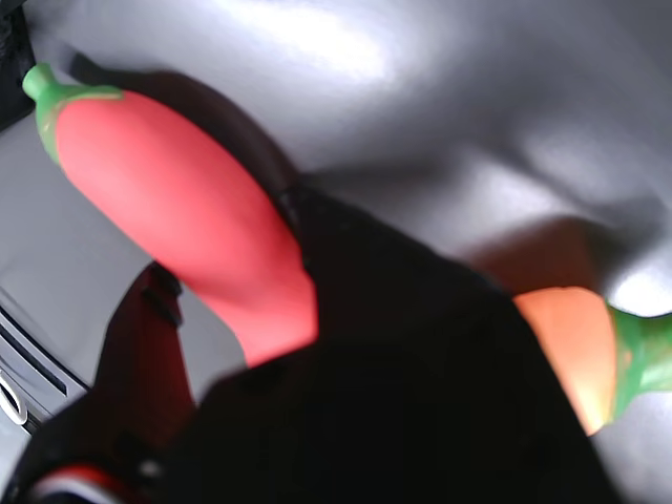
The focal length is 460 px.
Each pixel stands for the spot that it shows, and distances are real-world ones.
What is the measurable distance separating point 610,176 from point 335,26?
51mm

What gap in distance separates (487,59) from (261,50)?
3.5 cm

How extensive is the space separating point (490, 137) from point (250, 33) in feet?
0.136

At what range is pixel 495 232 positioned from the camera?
7.7cm

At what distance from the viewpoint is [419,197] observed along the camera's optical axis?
0.252 feet

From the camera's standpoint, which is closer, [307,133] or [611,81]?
[611,81]

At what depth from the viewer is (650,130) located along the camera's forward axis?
55 mm

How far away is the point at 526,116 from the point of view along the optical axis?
0.204 feet

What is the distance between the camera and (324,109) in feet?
0.232

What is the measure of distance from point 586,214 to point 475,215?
0.021 m

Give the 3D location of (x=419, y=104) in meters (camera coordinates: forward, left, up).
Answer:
(0.066, -0.015, 0.023)

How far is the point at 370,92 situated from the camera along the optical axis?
0.219 ft

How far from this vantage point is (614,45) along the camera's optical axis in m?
0.050

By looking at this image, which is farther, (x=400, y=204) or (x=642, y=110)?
(x=400, y=204)

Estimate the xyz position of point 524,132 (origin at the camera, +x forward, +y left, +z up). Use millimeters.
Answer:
(64, -31, 19)

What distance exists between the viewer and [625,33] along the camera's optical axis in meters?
0.048

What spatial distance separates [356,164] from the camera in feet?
0.249

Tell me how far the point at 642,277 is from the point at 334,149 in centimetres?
6.7

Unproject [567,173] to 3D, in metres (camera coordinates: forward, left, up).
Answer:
(0.066, -0.040, 0.014)
